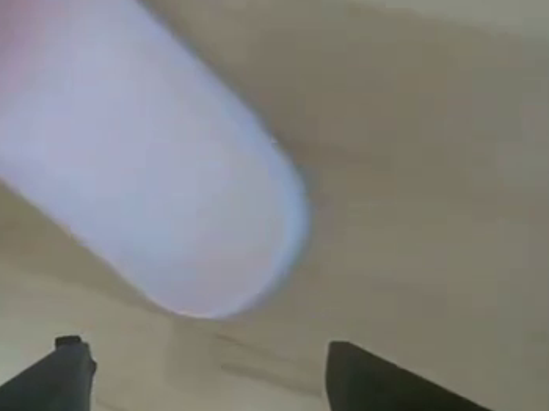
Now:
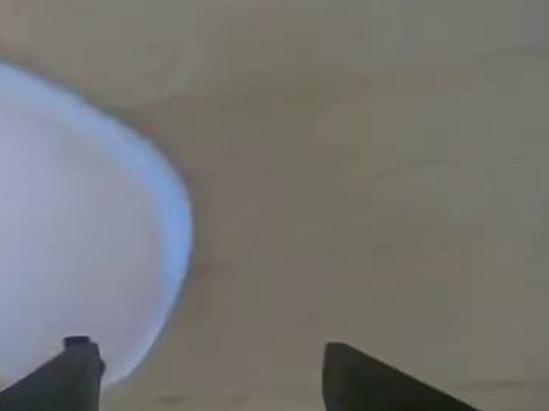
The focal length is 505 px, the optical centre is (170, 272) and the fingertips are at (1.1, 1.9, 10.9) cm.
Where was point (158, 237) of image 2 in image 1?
[276, 237]
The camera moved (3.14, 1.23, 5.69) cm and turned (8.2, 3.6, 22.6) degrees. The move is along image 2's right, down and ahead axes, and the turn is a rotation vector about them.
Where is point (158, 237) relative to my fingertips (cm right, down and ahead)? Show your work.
Match in image 1: (276, 237)
Lens distortion: small
With the camera's turn undone = (276, 237) rotated by (-8.2, -3.6, -22.6) degrees = (236, 276)
Parallax in x = 236 - 158 = 78 px
Pixels from centre = 236 - 170 = 66 px
Depth = (focal length * move right - pixels from centre * move ahead) / parallax = (505 * 3.14 - 66 * 5.69) / 78 = (1585.7 - 375.54) / 78 = 1210.16 / 78 = 15.5 cm
Right of the camera = (x - centre x) * depth / focal length = (158 - 170) * 15.5 / 505 = -0.4 cm
Down from the camera = (y - centre y) * depth / focal length = (237 - 272) * 15.5 / 505 = -1.1 cm
From the fingertips = (right, down, depth) - fingertips = (-0.4, -1.1, 15.5) - (1.1, 1.9, 10.9) = (-1.5, -3.0, 4.6) cm
Would the fingertips close on that exact spot? no
